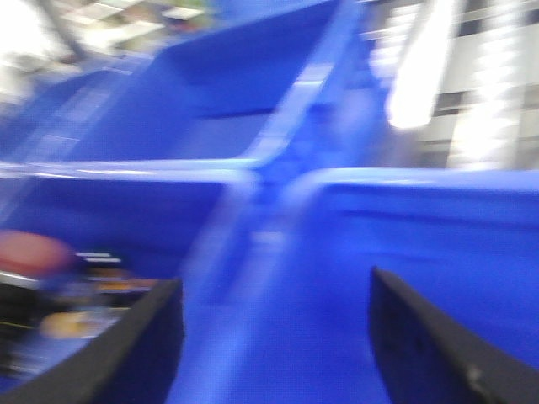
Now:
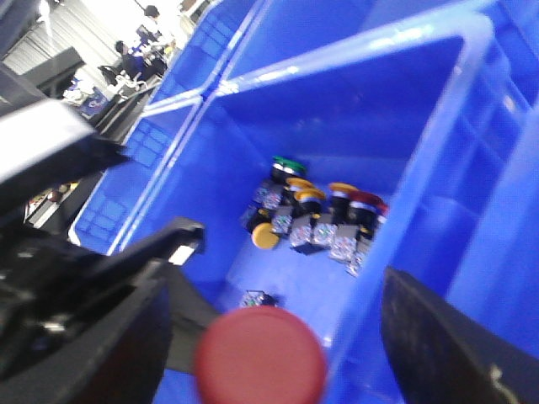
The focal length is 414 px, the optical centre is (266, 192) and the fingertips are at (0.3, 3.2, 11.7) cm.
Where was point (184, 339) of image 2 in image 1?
out of view
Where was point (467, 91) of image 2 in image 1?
[234, 224]
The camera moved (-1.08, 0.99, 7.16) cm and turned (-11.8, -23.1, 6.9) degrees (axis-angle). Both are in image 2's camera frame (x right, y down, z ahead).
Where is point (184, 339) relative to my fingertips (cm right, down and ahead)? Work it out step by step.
In image 1: out of view, so can't triangulate
Depth by eye ~ 17.5 cm
Right of the camera = (x - centre x) * depth / focal length = (184 - 266) * 17.5 / 414 = -3.5 cm
Down from the camera = (y - centre y) * depth / focal length = (339 - 192) * 17.5 / 414 = 6.2 cm
Offset = (right, down, depth) - fingertips = (-3.5, 6.2, 17.5) - (0.3, 3.2, 11.7) = (-3.8, 3.0, 5.8) cm
Between the fingers? no
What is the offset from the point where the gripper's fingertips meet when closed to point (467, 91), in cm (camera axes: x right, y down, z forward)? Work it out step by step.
In image 1: (234, 224)
Lens distortion: small
Without the rotation = (234, 224) rotated by (11.8, 23.1, -6.9) degrees = (405, 130)
Shift in x = 405 - 467 = -62 px
Pixels from centre = 405 - 266 = 139 px
Depth = (focal length * move right - pixels from centre * move ahead) / shift = (414 * (-1.08) - 139 * 7.16) / (-62) = (-447.12 - 995.24) / (-62) = -1442.36 / (-62) = 23.3 cm
Right of the camera ~ 11.1 cm
Down from the camera ~ -5.6 cm
Offset = (right, down, depth) - fingertips = (11.1, -5.6, 23.3) - (0.3, 3.2, 11.7) = (10.8, -8.8, 11.6) cm
Between the fingers? no
